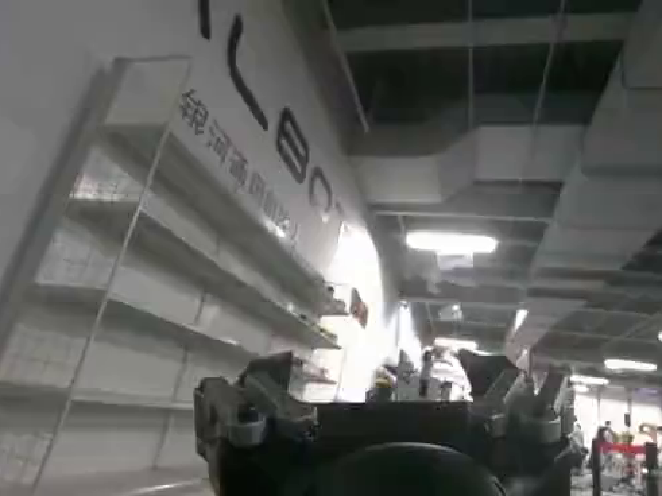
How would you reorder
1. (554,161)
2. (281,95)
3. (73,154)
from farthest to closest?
(554,161), (281,95), (73,154)

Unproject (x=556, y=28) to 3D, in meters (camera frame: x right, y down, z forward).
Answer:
(1.763, -1.715, 3.396)

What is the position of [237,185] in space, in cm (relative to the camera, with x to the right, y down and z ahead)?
(-58.5, -39.5, 288.0)

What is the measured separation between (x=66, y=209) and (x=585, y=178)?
4304mm

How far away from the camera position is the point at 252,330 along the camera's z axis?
3131mm

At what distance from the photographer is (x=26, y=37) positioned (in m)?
1.518

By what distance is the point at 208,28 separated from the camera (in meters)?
2.464

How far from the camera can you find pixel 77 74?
170.8 centimetres

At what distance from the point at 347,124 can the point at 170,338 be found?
332.5cm

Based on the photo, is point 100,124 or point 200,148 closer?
point 100,124

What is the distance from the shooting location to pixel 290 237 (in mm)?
3697

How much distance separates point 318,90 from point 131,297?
2702 millimetres

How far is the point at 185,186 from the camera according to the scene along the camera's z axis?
6.811ft

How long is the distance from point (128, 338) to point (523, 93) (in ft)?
13.792

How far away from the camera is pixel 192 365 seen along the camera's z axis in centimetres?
242.4

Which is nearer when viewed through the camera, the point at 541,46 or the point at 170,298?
the point at 170,298

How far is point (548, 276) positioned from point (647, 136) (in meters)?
3.627

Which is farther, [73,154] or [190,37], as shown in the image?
[190,37]

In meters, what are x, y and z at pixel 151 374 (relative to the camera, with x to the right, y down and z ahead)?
(-0.842, 0.594, 2.142)

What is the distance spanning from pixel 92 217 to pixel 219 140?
1131 mm

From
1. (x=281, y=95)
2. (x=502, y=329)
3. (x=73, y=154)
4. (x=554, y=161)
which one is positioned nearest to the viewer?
(x=73, y=154)

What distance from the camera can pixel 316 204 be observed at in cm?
421.8

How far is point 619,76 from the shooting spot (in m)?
3.195
